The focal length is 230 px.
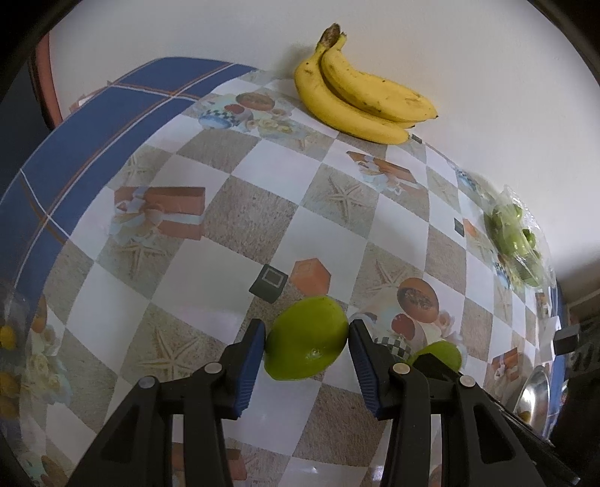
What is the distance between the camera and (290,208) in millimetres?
189

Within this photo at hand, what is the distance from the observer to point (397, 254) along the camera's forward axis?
0.661ft

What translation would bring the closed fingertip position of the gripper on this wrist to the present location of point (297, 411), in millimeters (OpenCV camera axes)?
(-5, 66, 3)

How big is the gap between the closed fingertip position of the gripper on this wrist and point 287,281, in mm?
44

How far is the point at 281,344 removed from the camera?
0.362 ft

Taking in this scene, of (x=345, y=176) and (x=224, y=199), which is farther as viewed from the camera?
(x=345, y=176)

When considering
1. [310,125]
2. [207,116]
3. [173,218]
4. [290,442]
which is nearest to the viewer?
[290,442]

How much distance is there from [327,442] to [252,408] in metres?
0.060

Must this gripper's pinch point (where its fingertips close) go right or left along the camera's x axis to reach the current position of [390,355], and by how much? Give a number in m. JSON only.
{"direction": "right", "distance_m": 0.037}

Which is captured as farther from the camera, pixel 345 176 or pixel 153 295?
pixel 345 176

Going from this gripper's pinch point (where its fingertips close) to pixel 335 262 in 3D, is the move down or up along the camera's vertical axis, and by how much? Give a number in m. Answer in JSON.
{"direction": "up", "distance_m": 0.036}

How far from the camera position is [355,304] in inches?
6.84

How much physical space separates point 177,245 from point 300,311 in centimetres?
10.7

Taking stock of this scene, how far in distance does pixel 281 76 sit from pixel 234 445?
46.1cm

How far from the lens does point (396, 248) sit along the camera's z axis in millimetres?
203

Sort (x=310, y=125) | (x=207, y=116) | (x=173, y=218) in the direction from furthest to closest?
1. (x=310, y=125)
2. (x=207, y=116)
3. (x=173, y=218)

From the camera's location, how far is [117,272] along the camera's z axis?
0.434 feet

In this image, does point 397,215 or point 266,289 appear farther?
point 397,215

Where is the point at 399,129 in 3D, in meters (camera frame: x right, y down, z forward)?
(0.126, -0.177, 0.247)

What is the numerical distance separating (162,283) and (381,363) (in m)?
0.147

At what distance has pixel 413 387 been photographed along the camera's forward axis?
0.066 metres

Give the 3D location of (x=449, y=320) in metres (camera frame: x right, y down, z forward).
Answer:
(0.144, 0.056, 0.193)

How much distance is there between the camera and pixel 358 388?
15.1 centimetres

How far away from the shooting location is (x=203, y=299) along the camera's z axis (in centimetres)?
14.6

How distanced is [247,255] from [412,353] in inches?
6.19

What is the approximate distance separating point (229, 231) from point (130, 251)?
0.271 feet

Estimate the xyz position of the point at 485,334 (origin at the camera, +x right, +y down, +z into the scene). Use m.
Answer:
(0.212, 0.083, 0.200)
